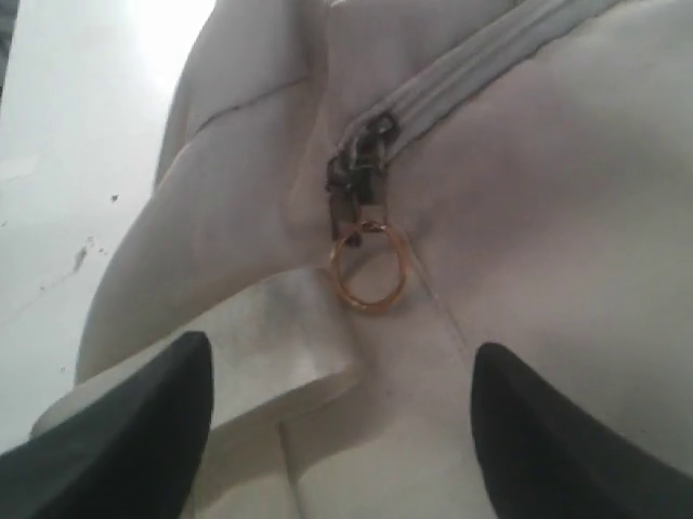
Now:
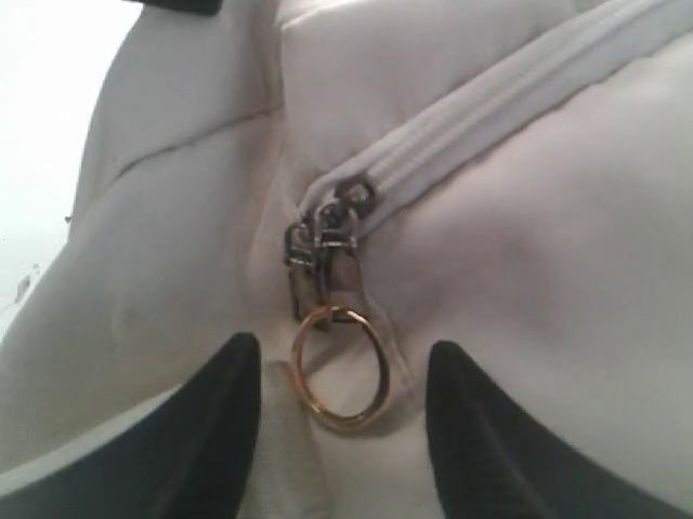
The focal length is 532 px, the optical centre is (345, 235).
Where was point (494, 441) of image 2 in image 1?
on the gripper
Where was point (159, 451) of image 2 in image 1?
on the gripper
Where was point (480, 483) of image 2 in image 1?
on the gripper
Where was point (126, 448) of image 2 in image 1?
on the gripper
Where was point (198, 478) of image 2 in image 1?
on the gripper
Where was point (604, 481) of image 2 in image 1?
on the gripper
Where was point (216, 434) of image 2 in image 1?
on the gripper
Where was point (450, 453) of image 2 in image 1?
on the gripper
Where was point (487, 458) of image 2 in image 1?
on the gripper
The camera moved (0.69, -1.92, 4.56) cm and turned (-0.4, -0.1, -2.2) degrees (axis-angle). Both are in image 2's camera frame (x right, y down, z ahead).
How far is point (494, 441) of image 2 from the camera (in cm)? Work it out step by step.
In image 1: it moves with the camera, so can't triangulate
Depth ≈ 7.9 cm
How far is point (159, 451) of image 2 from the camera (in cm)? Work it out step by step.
In image 1: it moves with the camera, so can't triangulate
Depth ≈ 7.2 cm
